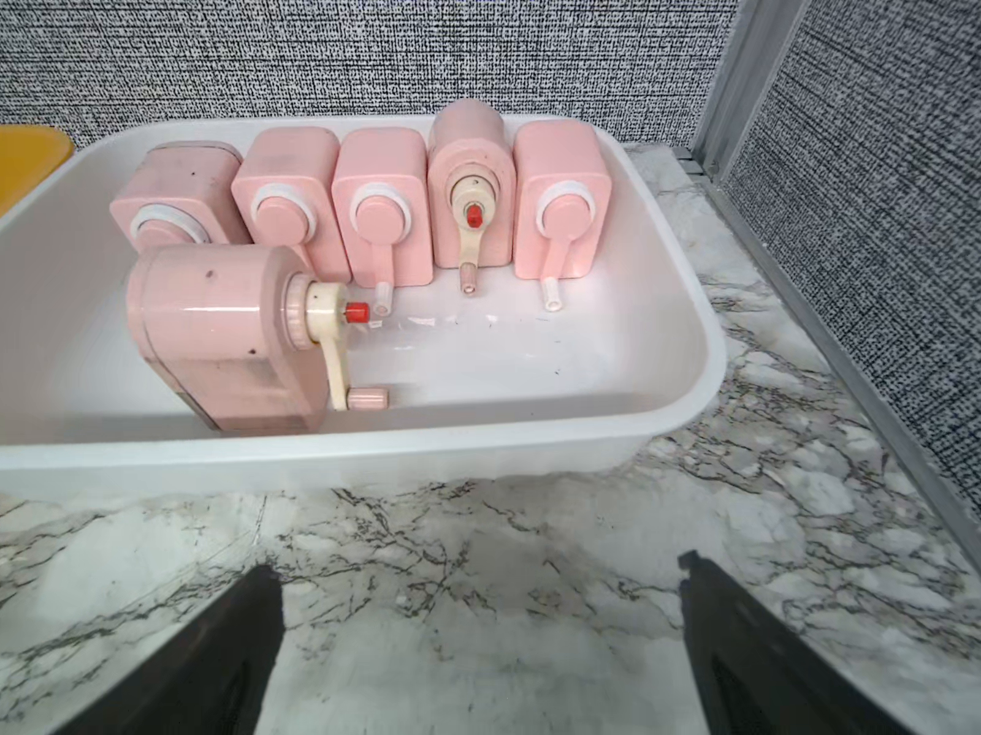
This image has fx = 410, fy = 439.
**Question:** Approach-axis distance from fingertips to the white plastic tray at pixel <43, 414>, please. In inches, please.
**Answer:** 4.6 inches

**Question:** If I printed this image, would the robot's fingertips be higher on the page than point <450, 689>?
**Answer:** yes

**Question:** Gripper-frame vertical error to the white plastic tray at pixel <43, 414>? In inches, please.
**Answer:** 1.4 inches down

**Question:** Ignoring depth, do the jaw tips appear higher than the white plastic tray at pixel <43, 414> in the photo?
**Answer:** no

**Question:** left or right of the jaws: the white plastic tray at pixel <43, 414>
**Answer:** left

